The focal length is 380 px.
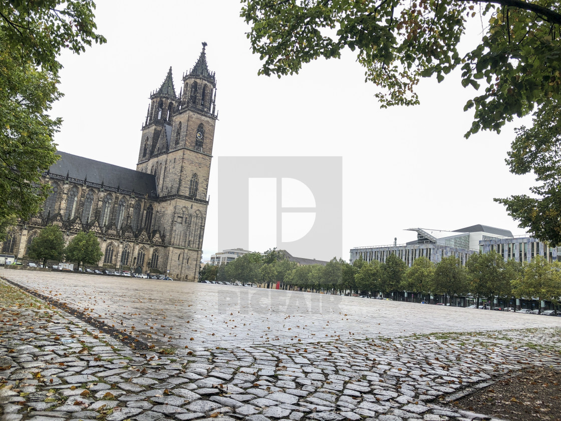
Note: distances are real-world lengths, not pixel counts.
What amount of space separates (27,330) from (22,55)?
494 centimetres

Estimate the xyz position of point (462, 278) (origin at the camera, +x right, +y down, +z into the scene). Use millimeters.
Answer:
(28254, 10532, 58406)

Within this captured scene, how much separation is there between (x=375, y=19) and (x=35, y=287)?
54.8 ft

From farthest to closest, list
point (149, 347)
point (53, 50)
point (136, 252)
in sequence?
point (136, 252), point (53, 50), point (149, 347)

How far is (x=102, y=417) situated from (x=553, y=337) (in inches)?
628

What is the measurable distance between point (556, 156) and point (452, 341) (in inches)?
422

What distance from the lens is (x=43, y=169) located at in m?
14.4

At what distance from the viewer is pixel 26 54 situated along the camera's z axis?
773 centimetres

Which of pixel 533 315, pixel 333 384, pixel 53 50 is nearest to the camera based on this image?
pixel 333 384

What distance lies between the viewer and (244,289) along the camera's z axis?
49625 mm

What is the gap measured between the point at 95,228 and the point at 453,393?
72988 millimetres

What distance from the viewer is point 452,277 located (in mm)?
58750

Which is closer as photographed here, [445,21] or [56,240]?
[445,21]

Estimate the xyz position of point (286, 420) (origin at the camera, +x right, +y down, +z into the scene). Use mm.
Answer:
(54, 1804, 3238)

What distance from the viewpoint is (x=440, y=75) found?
18.2 feet

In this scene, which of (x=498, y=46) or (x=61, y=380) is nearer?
(x=61, y=380)

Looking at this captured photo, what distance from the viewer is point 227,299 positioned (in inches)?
813

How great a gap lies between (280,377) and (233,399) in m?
1.06

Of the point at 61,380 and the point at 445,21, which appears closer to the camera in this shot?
the point at 61,380

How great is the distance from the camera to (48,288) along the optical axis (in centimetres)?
1638

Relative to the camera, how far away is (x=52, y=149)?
561 inches

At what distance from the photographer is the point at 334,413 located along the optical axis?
3486 millimetres

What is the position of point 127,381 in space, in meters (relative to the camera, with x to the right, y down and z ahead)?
(-1.59, 1.78, 3.91)
